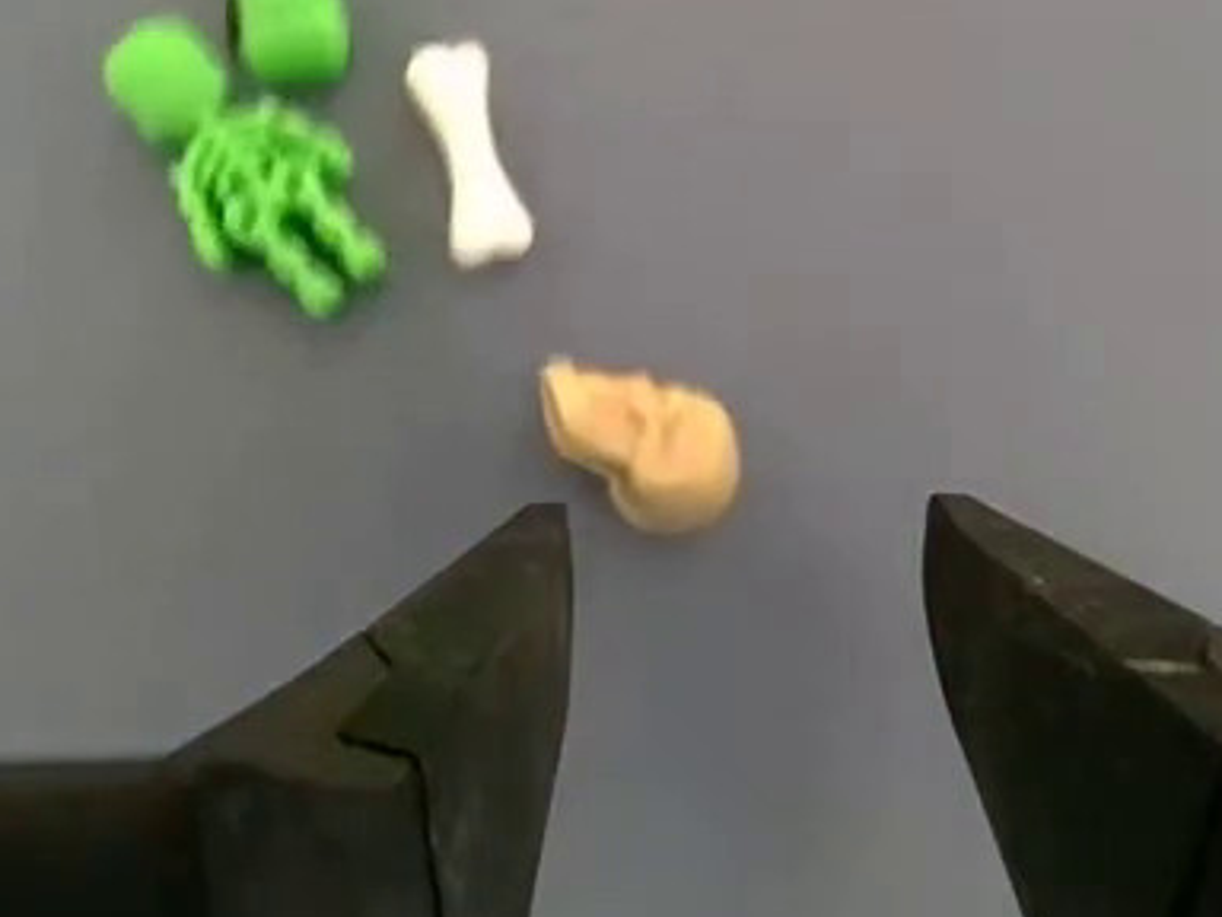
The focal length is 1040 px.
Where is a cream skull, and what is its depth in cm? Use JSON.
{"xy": [644, 447], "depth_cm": 11.4}
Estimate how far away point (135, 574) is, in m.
0.113
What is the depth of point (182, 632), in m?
0.113
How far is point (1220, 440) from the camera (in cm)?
13.9
